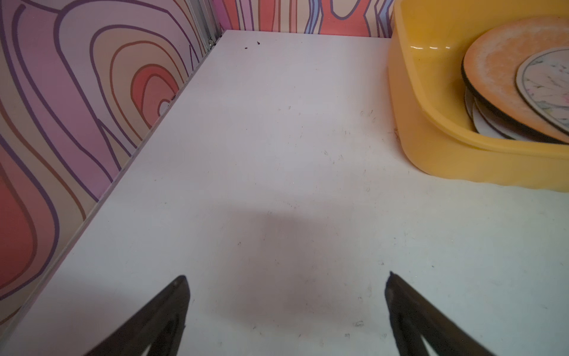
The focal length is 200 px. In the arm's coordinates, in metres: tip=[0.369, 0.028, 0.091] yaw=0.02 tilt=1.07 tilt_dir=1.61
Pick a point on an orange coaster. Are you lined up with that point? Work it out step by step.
Orange coaster: pixel (498, 70)
Where the gripper would land if lowered vertically: (288, 301)
Error right in the image ≈ 0.251 m
Error up in the image ≈ 0.213 m
Image right, in the arm's axes = (cos(yaw), sin(yaw)) = (cos(0.02), sin(0.02)) = (1.000, 0.020)
Image up, in the arm's axes = (-sin(yaw), cos(yaw)) = (-0.020, 1.000)
Move = error right · image right + error up · image up = 0.251 · (1.000, 0.020) + 0.213 · (-0.020, 1.000) = (0.247, 0.218) m
New position = tip + move = (0.369, 0.028) + (0.247, 0.218) = (0.616, 0.246) m
Length of the move = √(0.247² + 0.218²) = 0.329 m
Lined up (within 0.02 m)? 0.329 ≥ 0.02, so no
